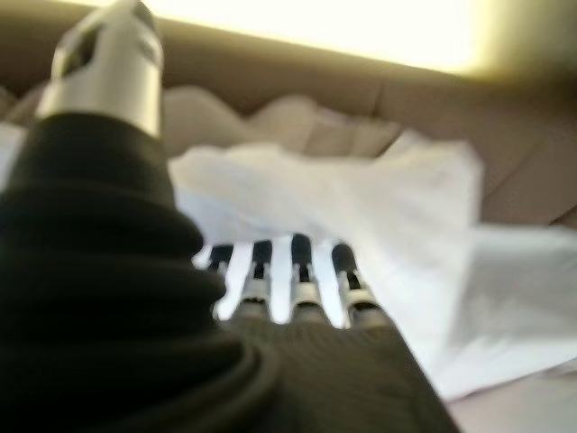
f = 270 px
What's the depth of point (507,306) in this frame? 0.347 m
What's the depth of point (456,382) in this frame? 0.325 m
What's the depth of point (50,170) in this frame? 0.052 m
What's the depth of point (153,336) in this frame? 0.051 m
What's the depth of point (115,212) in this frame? 0.052 m
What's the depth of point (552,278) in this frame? 0.373 m
